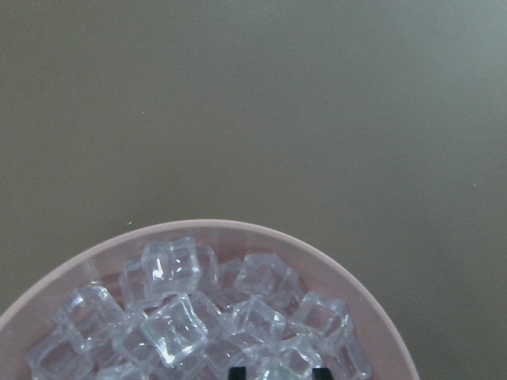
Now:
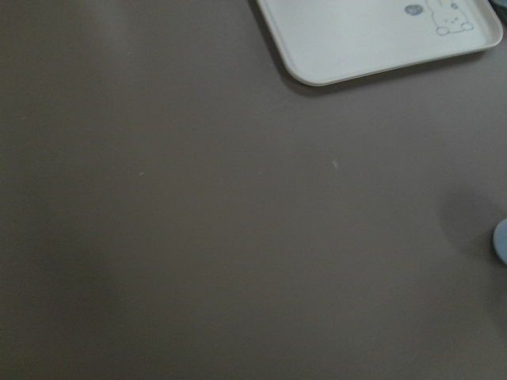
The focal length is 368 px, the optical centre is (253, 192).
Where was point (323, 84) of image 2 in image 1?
out of view
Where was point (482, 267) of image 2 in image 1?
out of view
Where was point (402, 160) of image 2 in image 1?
out of view
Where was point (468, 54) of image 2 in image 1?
out of view
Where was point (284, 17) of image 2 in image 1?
out of view
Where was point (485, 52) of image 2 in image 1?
out of view
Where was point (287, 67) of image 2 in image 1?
out of view
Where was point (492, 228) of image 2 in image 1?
out of view
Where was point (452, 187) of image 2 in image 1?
out of view
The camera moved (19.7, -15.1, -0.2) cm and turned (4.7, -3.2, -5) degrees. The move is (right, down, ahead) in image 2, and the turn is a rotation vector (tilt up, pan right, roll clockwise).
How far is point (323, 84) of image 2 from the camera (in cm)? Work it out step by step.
Same point in image 1: out of view, so can't triangulate
Estimated depth ≈ 39.9 cm
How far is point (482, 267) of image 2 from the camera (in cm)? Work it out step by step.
Same point in image 1: out of view, so can't triangulate
Estimated depth ≈ 37.9 cm
